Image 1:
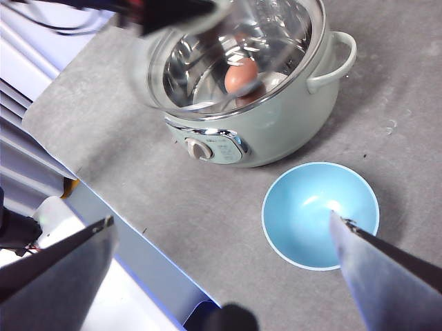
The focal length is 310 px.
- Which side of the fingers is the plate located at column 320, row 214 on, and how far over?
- right by 11.4cm
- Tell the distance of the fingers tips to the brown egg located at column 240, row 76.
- 33.6cm
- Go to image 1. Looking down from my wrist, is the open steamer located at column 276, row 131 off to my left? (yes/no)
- no
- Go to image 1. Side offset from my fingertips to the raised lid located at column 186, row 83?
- left by 6.0cm
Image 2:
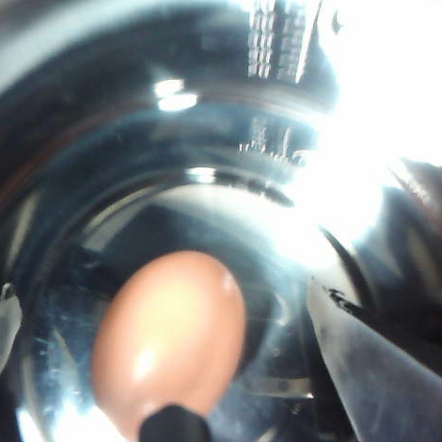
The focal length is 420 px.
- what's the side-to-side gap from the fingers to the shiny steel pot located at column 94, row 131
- left by 2.8cm
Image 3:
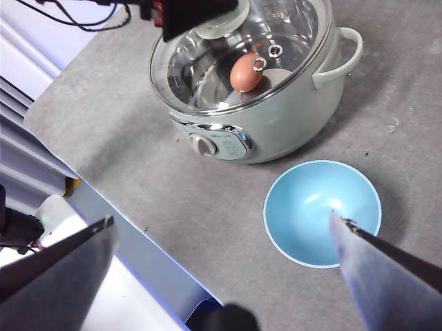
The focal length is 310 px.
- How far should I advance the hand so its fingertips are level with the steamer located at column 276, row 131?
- 24.2cm
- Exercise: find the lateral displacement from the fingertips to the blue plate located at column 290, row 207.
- right by 7.9cm
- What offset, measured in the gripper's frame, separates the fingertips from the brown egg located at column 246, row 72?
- right by 2.9cm, up by 3.5cm, forward by 33.2cm
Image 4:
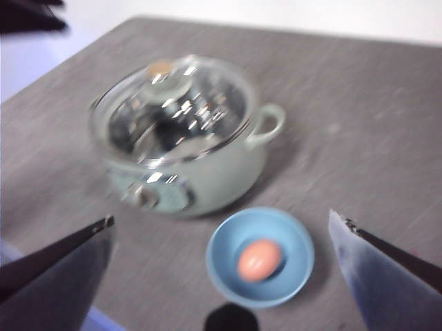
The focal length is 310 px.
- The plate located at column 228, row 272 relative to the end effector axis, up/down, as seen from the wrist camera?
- down by 19.1cm
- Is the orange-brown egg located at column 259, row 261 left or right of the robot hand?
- right
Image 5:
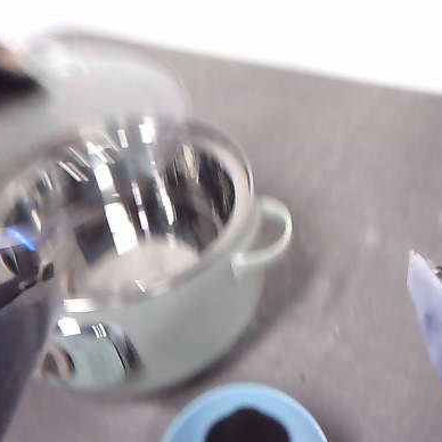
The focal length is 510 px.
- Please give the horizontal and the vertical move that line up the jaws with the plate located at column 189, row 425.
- left by 3.5cm, down by 22.9cm
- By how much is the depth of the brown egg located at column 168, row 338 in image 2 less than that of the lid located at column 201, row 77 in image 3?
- 38.4cm
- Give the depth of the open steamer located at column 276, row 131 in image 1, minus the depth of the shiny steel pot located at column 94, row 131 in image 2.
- 20.4cm
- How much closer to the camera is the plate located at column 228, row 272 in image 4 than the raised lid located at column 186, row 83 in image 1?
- 9.6cm
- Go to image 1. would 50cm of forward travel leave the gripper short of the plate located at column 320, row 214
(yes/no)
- no
